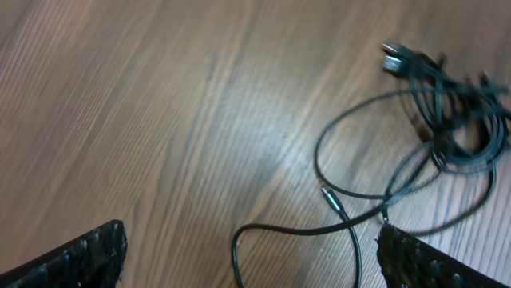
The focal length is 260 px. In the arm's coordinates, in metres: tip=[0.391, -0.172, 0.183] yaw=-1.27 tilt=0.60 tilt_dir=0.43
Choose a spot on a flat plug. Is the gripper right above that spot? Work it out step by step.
Flat plug: at (392, 55)
Spot straight below the gripper: (270, 199)
Error right in the picture ~ 0.136 m
Error up in the picture ~ 0.160 m
Picture right, in the arm's axes = (cos(yaw), sin(yaw)) = (cos(-1.27), sin(-1.27)) = (0.296, -0.955)
Picture up, in the arm's axes = (-sin(yaw), cos(yaw)) = (0.955, 0.296)
Move = error right * picture right + error up * picture up = 0.136 * (0.296, -0.955) + 0.160 * (0.955, 0.296) = (0.193, -0.083) m
Target = tip + move = (0.391, -0.172) + (0.193, -0.083) = (0.584, -0.255) m
Length of the move = sqrt(0.193**2 + (-0.083)**2) = 0.210 m
Lined up (within 0.02 m)? 0.210 >= 0.02, so no
